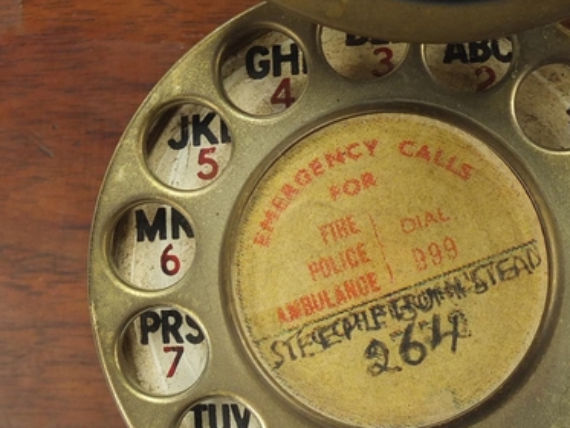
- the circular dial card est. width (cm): 4.0
